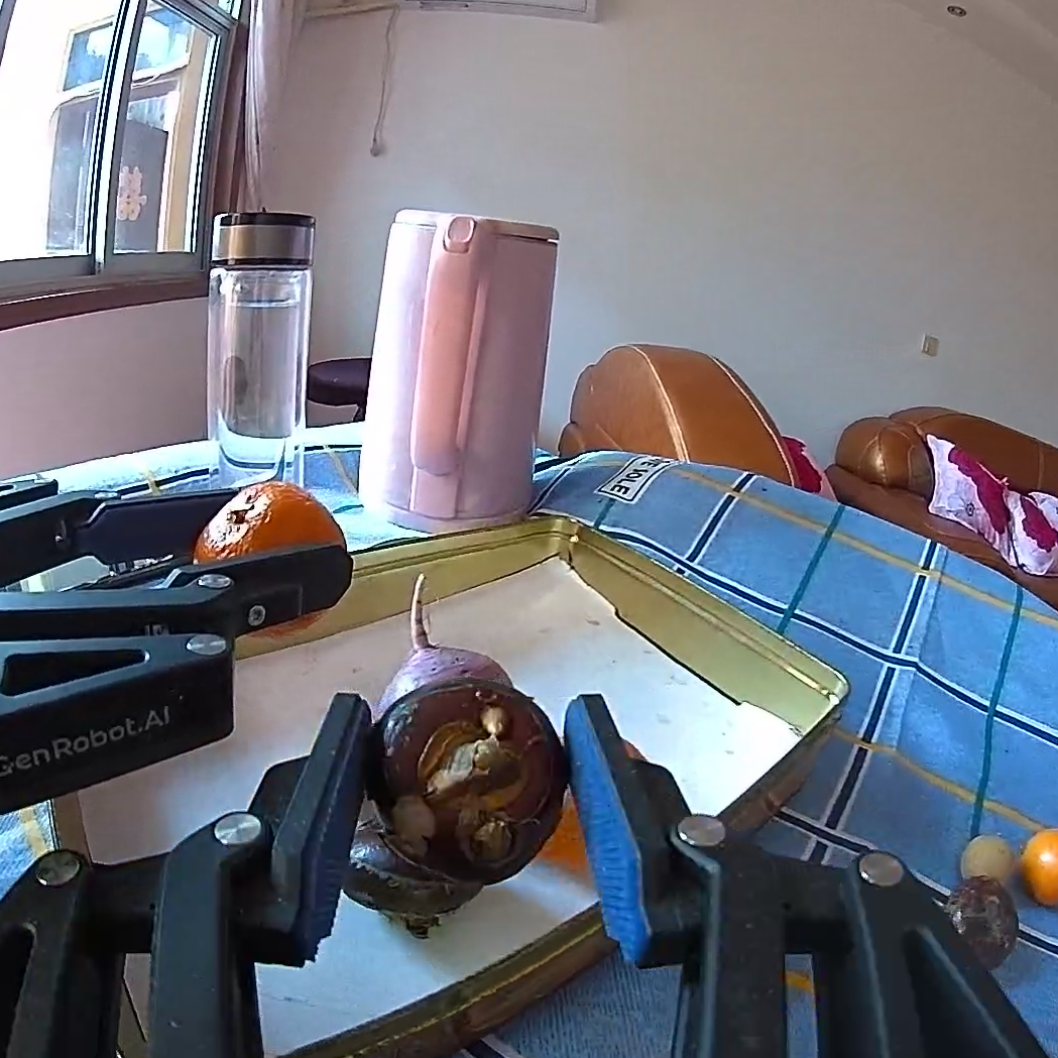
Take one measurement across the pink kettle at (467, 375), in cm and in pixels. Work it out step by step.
Real size ≈ 12.5 cm
Edge pixels: (372, 364), (543, 385)
Size in the image = √((543 - 372)² + (385 - 364)²) = 172 px
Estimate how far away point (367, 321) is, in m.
2.431
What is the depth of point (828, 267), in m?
2.077
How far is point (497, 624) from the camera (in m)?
0.323
